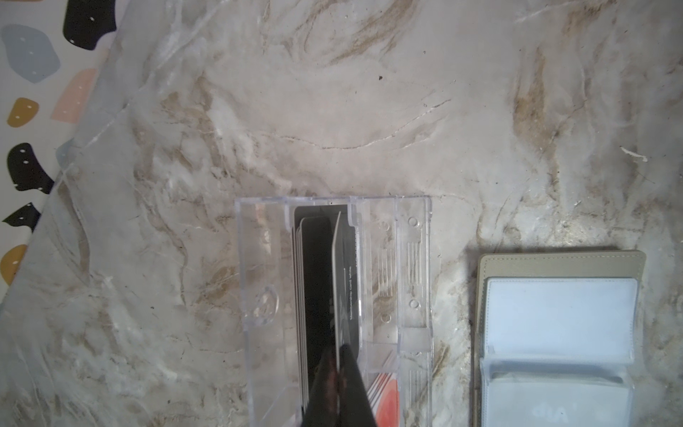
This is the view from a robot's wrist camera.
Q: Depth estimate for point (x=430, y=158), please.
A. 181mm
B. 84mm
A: A
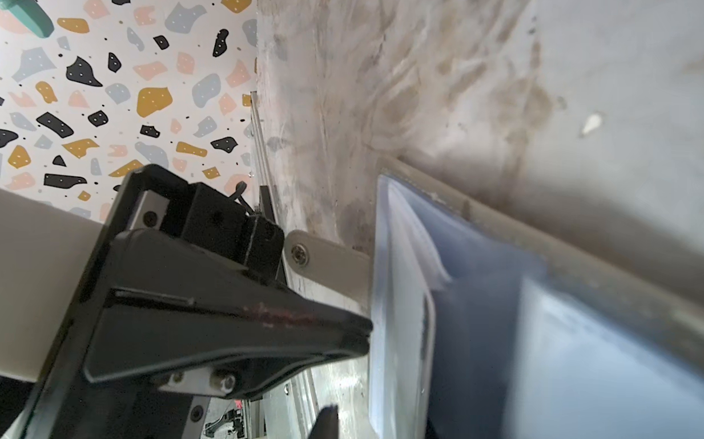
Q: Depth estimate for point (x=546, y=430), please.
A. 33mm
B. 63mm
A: B
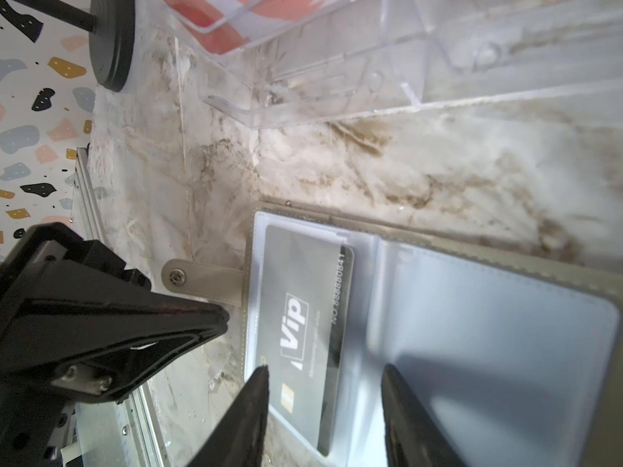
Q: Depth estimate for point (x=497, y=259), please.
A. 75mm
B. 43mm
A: A
